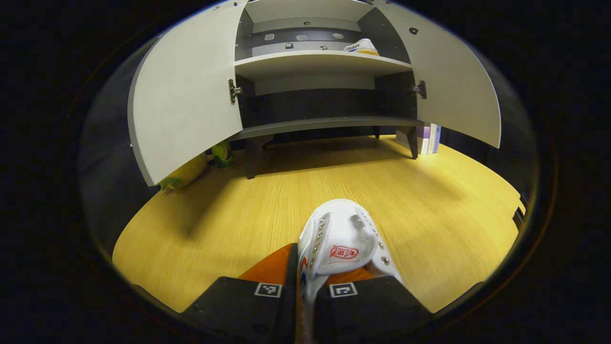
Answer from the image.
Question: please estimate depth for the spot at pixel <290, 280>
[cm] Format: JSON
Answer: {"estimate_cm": 7.9}

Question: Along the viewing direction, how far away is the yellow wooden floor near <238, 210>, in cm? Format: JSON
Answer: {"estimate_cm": 26.7}

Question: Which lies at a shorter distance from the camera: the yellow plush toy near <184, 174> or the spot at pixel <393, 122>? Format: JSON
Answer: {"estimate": "spot at pixel <393, 122>"}

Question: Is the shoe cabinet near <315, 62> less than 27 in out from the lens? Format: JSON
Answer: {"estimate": true}

